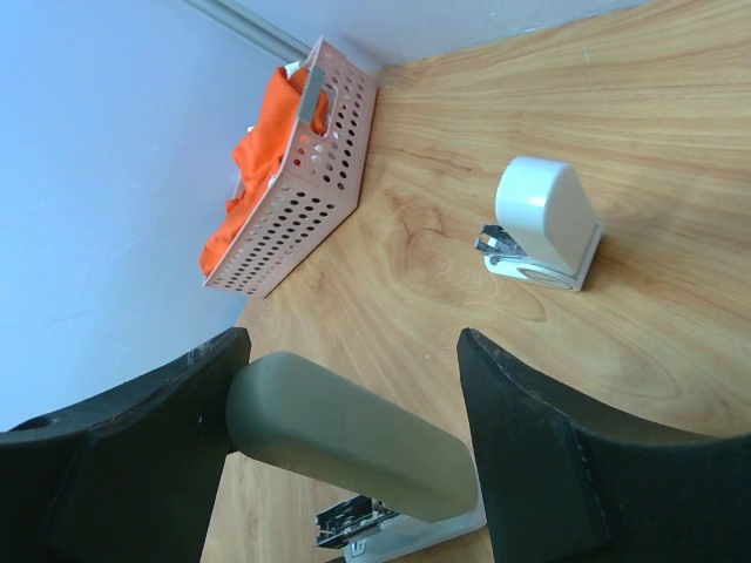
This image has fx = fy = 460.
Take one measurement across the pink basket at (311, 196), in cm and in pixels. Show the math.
True size ≈ 31.6 cm
Opposite edges: (256, 296), (360, 70)
Size in the image = √((360 - 256)² + (296 - 70)²) = 249 px
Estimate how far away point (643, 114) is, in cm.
18.9
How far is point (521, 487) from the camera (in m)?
0.088
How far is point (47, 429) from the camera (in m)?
0.066
